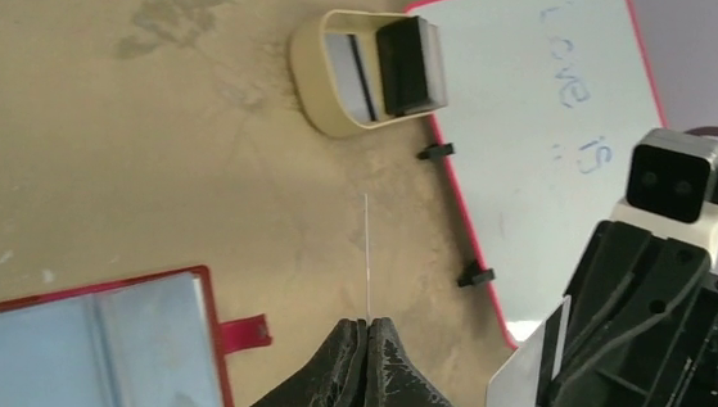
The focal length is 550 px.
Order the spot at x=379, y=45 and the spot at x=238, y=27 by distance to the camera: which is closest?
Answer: The spot at x=238, y=27.
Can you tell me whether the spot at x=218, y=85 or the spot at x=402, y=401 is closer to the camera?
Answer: The spot at x=402, y=401.
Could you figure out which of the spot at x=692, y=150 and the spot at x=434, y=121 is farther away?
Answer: The spot at x=434, y=121.
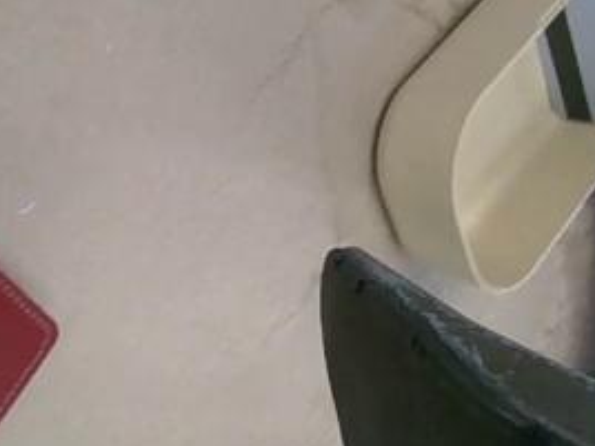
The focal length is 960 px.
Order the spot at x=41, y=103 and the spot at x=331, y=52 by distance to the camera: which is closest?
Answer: The spot at x=41, y=103.
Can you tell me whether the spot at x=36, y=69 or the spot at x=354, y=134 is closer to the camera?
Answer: The spot at x=36, y=69.
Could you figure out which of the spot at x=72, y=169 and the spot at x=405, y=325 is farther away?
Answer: The spot at x=72, y=169.
